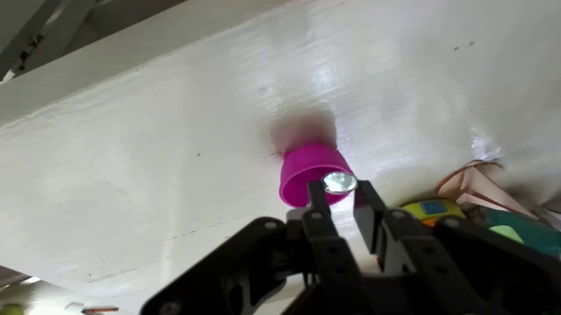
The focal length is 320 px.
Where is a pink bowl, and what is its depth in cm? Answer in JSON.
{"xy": [316, 160], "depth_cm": 23.2}
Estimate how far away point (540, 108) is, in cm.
26.2
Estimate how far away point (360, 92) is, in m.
0.223
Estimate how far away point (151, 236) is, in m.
0.329
